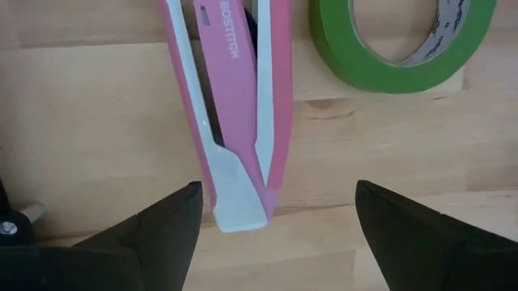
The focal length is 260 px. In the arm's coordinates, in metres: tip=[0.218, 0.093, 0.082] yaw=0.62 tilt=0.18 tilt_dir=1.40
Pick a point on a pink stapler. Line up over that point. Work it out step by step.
Pink stapler: pixel (244, 158)
Going straight down, the gripper lands at: (259, 153)
Error right in the image: about -0.010 m
Error up in the image: about -0.004 m
Image right, in the arm's axes = (cos(yaw), sin(yaw)) = (cos(0.62), sin(0.62)) = (0.814, 0.581)
Image up, in the arm's axes = (-sin(yaw), cos(yaw)) = (-0.581, 0.814)
Move = error right * image right + error up * image up = -0.010 * (0.814, 0.581) + (-0.004) * (-0.581, 0.814) = (-0.006, -0.009) m
Goal = tip + move = (0.218, 0.093) + (-0.006, -0.009) = (0.212, 0.084) m
Distance to move = sqrt((-0.006)^2 + (-0.009)^2) = 0.011 m
Lined up to begin with (within 0.02 m)? 0.011 < 0.02, so yes
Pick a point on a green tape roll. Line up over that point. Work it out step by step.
Green tape roll: pixel (375, 73)
Going straight down, the gripper lands at: (259, 153)
Error right in the image: about 0.080 m
Error up in the image: about 0.052 m
Image right, in the arm's axes = (cos(yaw), sin(yaw)) = (cos(0.62), sin(0.62)) = (0.814, 0.581)
Image up, in the arm's axes = (-sin(yaw), cos(yaw)) = (-0.581, 0.814)
Move = error right * image right + error up * image up = 0.080 * (0.814, 0.581) + 0.052 * (-0.581, 0.814) = (0.035, 0.089) m
Goal = tip + move = (0.218, 0.093) + (0.035, 0.089) = (0.253, 0.182) m
Distance to move = sqrt(0.035^2 + 0.089^2) = 0.096 m
Lined up to begin with (within 0.02 m)? 0.096 >= 0.02, so no
